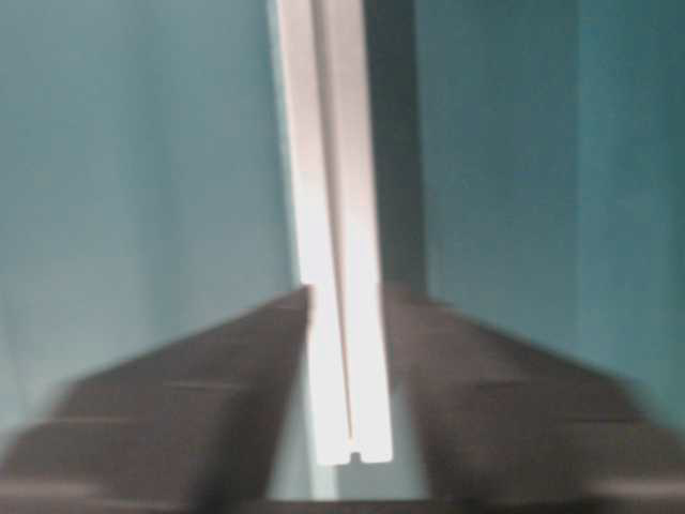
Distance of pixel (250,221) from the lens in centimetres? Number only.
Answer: 32
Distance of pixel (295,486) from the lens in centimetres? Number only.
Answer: 35
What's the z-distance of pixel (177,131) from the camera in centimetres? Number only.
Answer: 31
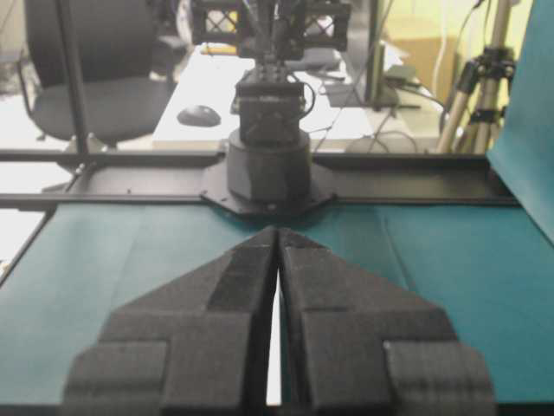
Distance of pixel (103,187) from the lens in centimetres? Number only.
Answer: 78
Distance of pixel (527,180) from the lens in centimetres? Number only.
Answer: 69
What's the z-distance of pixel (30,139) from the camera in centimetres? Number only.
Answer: 250
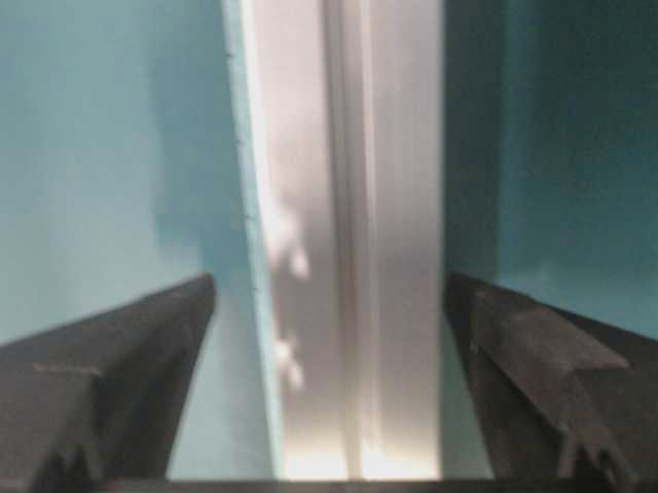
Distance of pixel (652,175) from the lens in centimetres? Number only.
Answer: 16
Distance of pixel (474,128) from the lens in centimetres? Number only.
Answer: 16
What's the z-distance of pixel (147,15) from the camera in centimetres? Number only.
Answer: 15
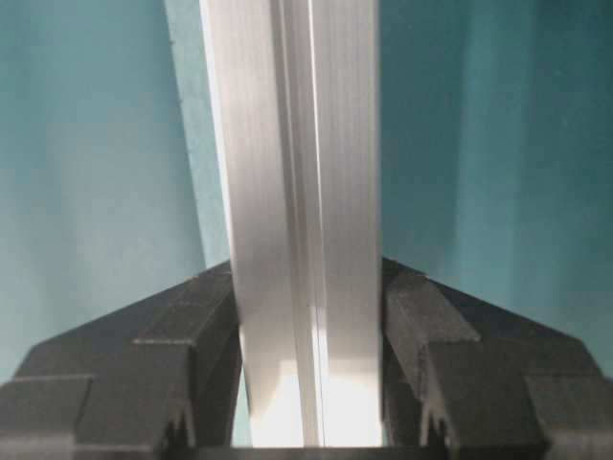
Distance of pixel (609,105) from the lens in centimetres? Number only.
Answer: 23
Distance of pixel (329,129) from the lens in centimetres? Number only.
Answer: 11
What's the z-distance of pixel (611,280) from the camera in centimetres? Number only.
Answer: 26
